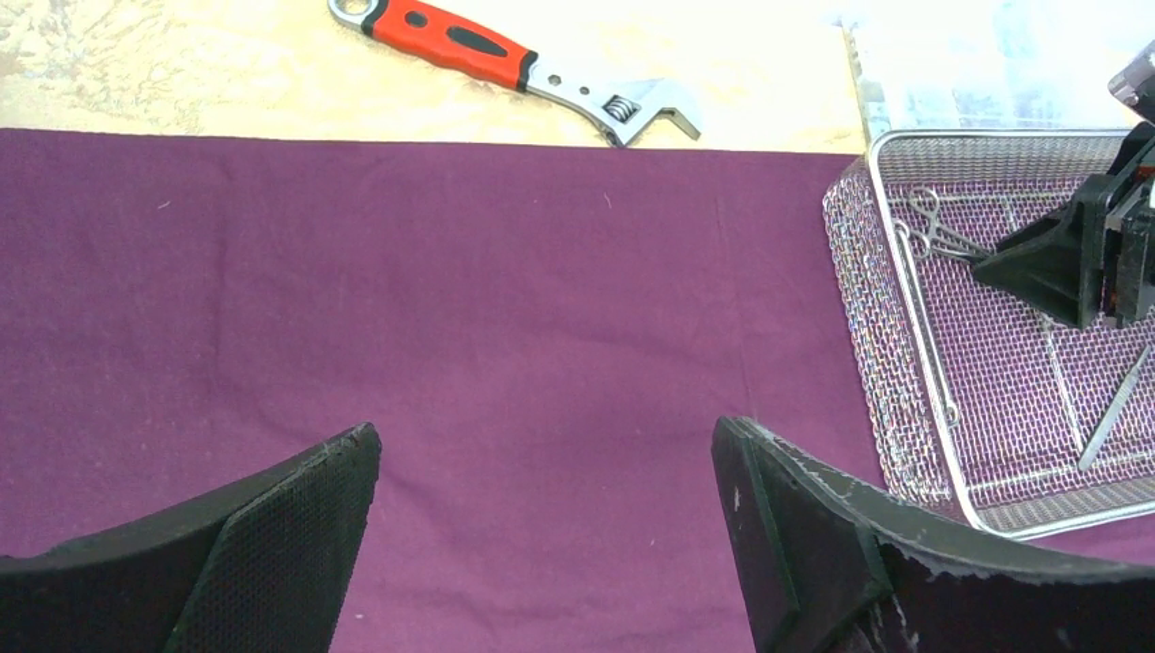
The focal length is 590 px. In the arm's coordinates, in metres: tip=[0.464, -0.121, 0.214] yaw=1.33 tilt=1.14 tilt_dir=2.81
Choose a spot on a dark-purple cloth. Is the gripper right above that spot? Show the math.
Dark-purple cloth: at (527, 302)
Where the gripper would land: (502, 468)
Offset right in the image: about 0.011 m
Offset up in the image: about 0.097 m
Image right, in the arm's axes = (cos(yaw), sin(yaw)) = (cos(1.33), sin(1.33)) = (0.238, 0.971)
Image up, in the arm's axes = (-sin(yaw), cos(yaw)) = (-0.971, 0.238)
Move = offset right * image right + offset up * image up = 0.011 * (0.238, 0.971) + 0.097 * (-0.971, 0.238) = (-0.092, 0.034) m
Goal = tip + move = (0.464, -0.121) + (-0.092, 0.034) = (0.372, -0.087) m
Distance to move = sqrt((-0.092)^2 + 0.034^2) = 0.098 m
Lined up (within 0.02 m)? 0.098 >= 0.02, so no
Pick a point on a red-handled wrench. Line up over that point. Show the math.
Red-handled wrench: at (431, 41)
Where the gripper would land: (502, 468)
Offset right in the image: about -0.058 m
Offset up in the image: about 0.263 m
Image right, in the arm's axes = (cos(yaw), sin(yaw)) = (cos(1.33), sin(1.33)) = (0.238, 0.971)
Image up, in the arm's axes = (-sin(yaw), cos(yaw)) = (-0.971, 0.238)
Move = offset right * image right + offset up * image up = -0.058 * (0.238, 0.971) + 0.263 * (-0.971, 0.238) = (-0.269, 0.006) m
Goal = tip + move = (0.464, -0.121) + (-0.269, 0.006) = (0.195, -0.115) m
Distance to move = sqrt((-0.269)^2 + 0.006^2) = 0.269 m
Lined up to begin with (within 0.02 m)? 0.269 >= 0.02, so no
